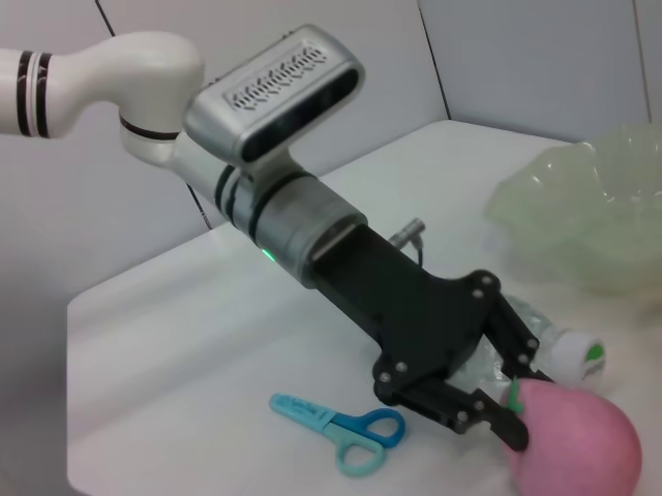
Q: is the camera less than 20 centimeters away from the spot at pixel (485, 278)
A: No
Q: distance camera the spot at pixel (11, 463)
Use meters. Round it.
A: 0.88 meters
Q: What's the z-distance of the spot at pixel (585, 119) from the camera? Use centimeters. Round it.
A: 69 centimeters
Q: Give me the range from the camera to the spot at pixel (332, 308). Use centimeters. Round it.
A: 58 centimeters
